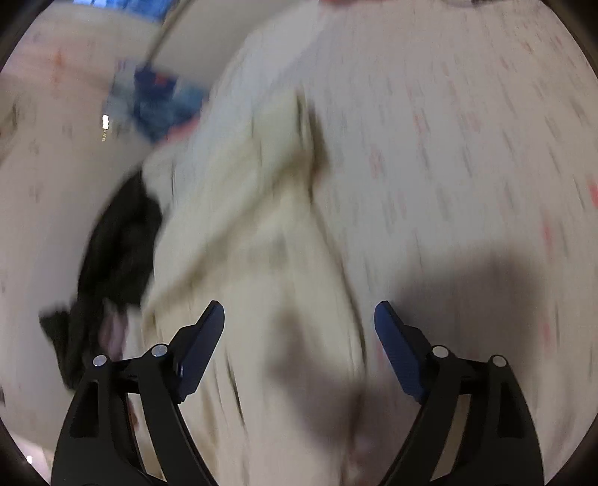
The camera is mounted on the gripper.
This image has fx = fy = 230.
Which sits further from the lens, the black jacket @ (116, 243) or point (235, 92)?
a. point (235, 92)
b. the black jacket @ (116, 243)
b
